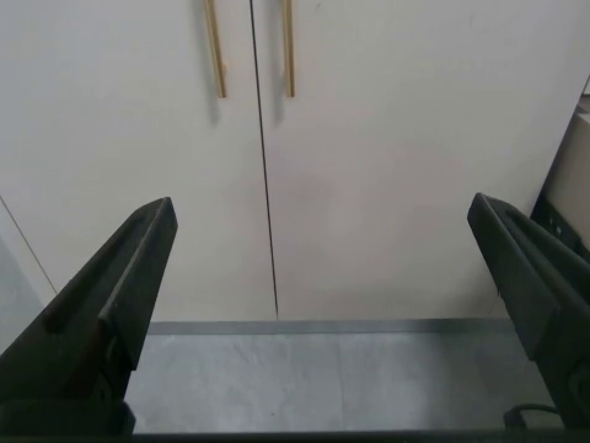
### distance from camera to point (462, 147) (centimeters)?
approximately 53.9 centimeters

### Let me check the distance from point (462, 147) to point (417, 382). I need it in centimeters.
approximately 49.9 centimeters

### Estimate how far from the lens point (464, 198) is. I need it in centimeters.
approximately 59.3 centimeters

